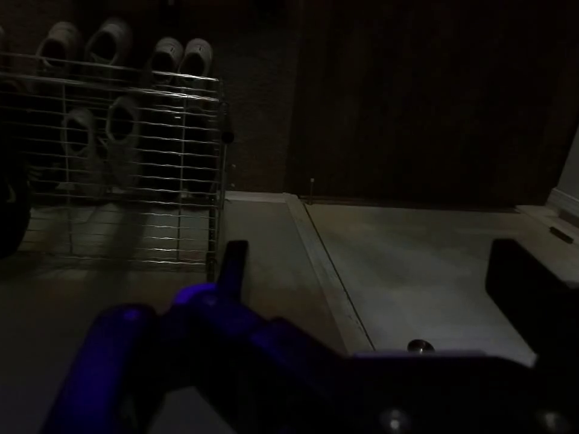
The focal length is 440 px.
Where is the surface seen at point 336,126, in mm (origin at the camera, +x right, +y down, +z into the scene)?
(174, -334, 1628)

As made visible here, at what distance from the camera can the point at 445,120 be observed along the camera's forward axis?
1.678 meters

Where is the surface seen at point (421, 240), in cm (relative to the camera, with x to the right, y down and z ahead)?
(43.3, 7.6, 145.6)

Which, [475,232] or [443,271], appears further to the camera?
[475,232]

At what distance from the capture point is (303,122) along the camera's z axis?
1.604 meters

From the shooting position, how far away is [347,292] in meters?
1.102

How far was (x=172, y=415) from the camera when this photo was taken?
27.30 inches

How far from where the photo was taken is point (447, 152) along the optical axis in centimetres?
173.3

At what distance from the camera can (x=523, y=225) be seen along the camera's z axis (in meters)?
1.692

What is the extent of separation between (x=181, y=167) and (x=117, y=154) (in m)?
0.192

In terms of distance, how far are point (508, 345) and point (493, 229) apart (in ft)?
2.361

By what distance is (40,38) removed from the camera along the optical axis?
1.381 m

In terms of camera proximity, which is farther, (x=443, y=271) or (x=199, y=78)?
(x=199, y=78)

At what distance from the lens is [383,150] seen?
5.546 ft

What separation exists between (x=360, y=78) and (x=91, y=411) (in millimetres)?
1607

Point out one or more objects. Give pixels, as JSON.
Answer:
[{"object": "wire rack", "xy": [123, 175]}]

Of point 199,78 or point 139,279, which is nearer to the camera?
point 139,279

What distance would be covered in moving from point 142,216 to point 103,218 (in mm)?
113
